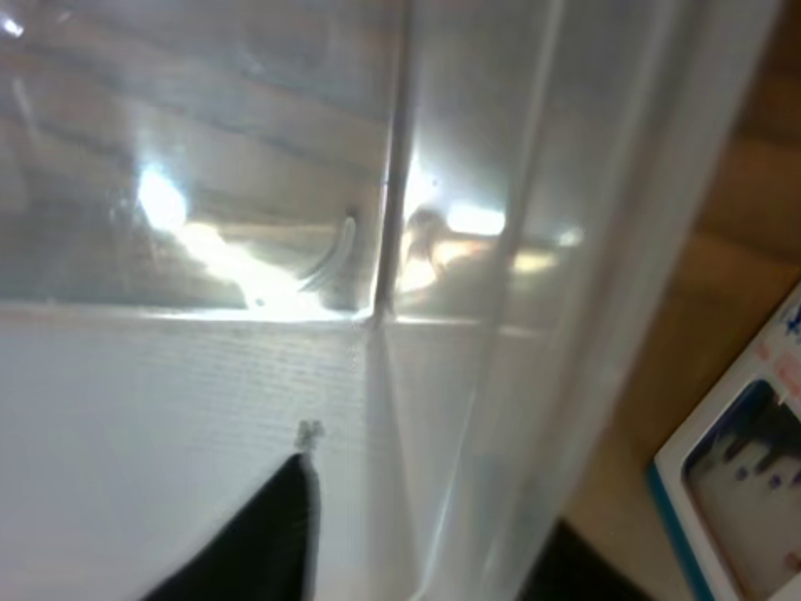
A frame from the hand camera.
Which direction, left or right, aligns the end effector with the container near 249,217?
Easy: left.

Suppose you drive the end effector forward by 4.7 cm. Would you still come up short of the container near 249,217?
yes

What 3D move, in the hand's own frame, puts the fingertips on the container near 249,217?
Move 4.0 cm to the left, 3.0 cm up and 7.1 cm forward.

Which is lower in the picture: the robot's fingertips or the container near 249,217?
In the picture, the robot's fingertips appear lower than the container near 249,217.

